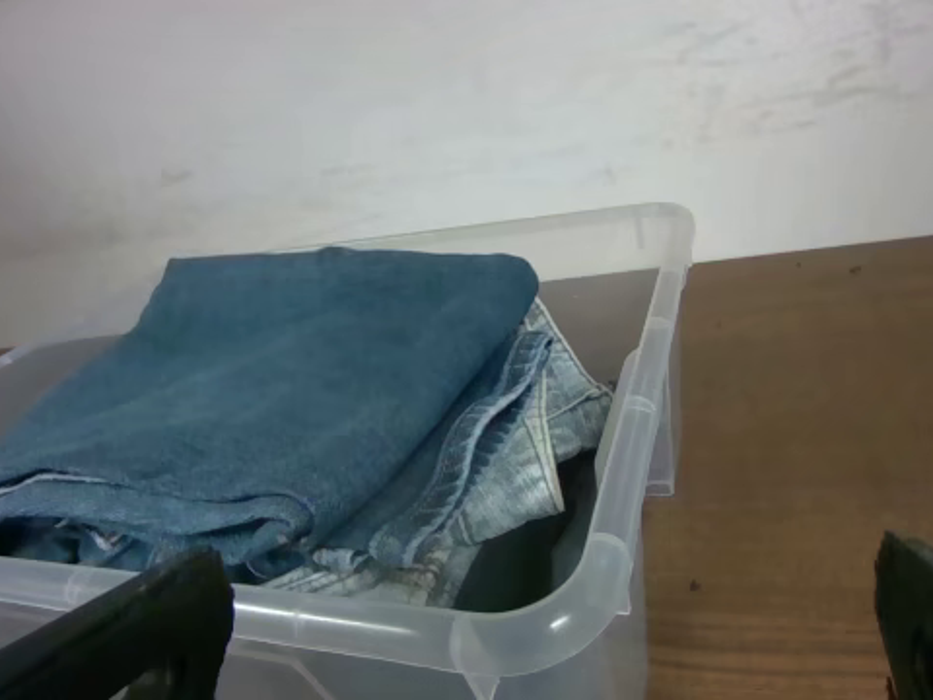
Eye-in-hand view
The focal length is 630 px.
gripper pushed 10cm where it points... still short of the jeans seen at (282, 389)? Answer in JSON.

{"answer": true}

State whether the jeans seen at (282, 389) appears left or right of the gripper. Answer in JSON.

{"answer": "left"}

